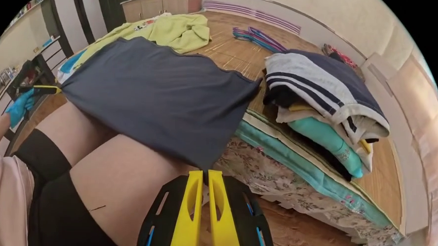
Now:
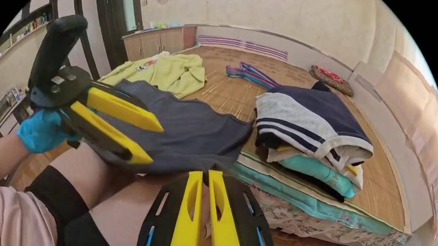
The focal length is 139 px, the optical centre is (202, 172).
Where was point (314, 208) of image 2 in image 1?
[320, 182]
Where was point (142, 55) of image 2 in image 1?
[142, 17]
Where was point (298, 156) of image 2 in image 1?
[312, 119]
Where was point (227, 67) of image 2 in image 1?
[235, 28]
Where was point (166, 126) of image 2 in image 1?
[163, 78]
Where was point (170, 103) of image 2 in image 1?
[169, 57]
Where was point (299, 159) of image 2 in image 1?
[311, 123]
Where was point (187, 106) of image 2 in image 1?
[188, 60]
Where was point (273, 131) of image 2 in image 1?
[287, 84]
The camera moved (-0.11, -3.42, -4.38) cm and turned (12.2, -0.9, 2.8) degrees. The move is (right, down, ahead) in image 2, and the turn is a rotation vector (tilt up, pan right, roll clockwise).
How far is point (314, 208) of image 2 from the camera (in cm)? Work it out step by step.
In image 1: (320, 182)
Lens distortion: too large to triangulate
Depth ≈ 34.7 cm
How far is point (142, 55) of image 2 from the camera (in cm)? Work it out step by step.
In image 1: (142, 17)
Lens distortion: too large to triangulate
Depth ≈ 175.1 cm
